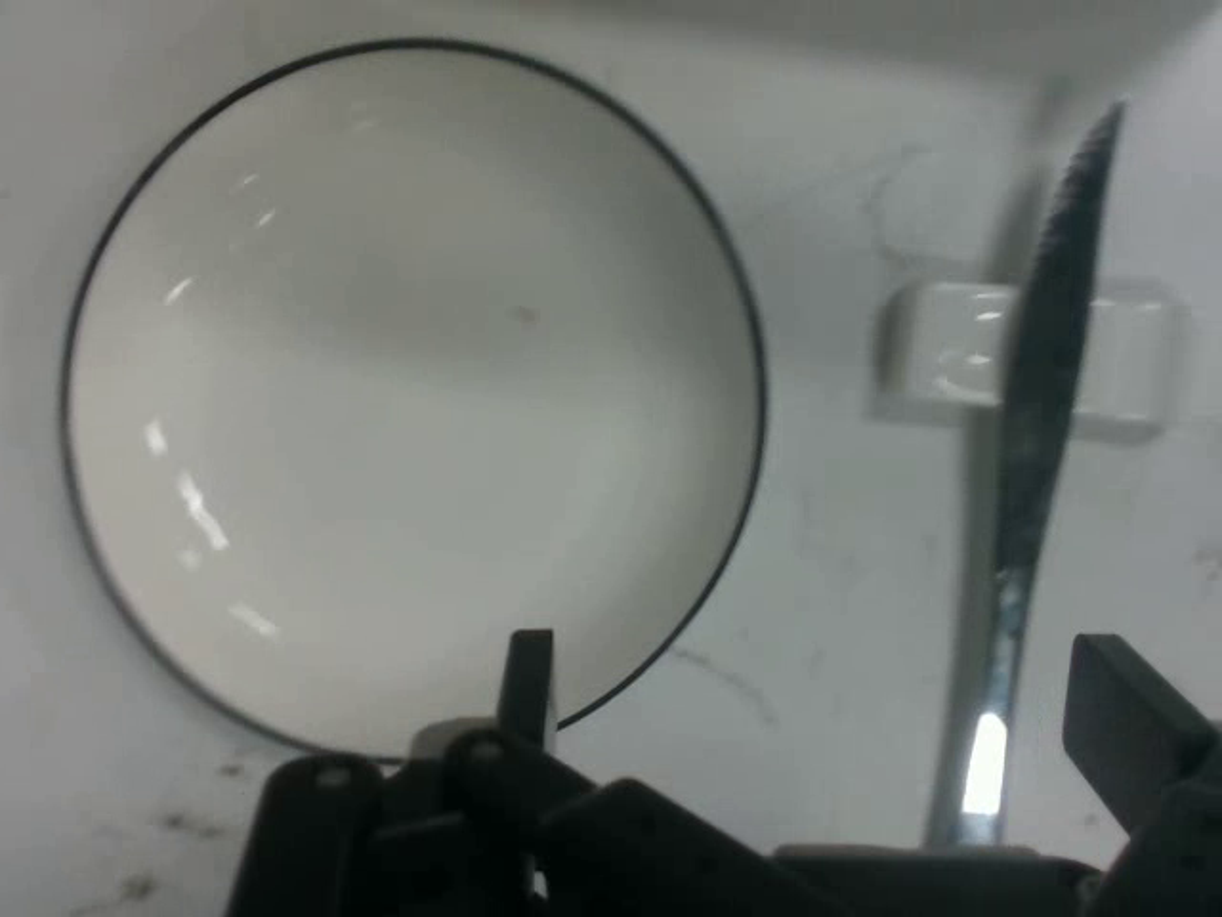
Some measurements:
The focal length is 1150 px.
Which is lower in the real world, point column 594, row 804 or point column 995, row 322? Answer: point column 995, row 322
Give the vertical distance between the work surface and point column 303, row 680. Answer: 16 millimetres
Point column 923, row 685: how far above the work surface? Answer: 0 millimetres
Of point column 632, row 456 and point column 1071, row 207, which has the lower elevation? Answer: point column 632, row 456
